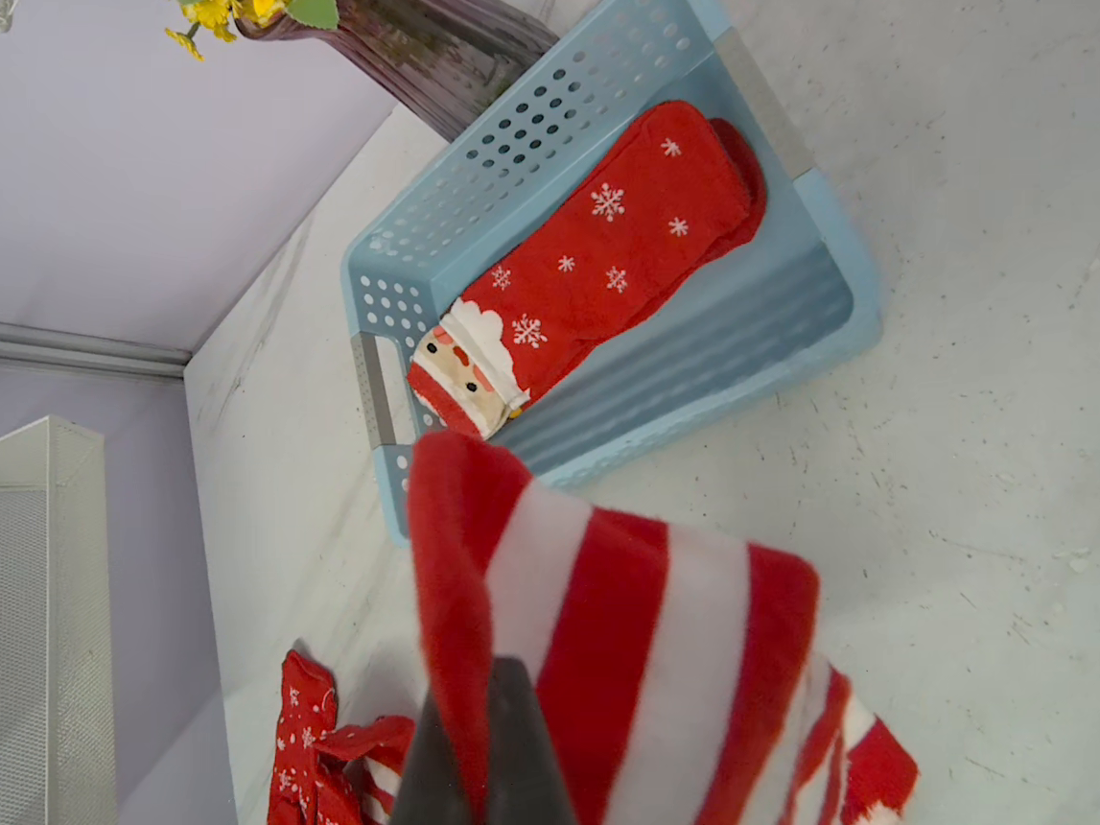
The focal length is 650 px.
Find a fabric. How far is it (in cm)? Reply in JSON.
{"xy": [670, 201], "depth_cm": 37.2}
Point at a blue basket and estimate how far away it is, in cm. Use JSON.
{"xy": [772, 314], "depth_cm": 34.8}
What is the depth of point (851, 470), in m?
0.31
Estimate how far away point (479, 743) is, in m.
0.07
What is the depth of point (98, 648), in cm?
52.0
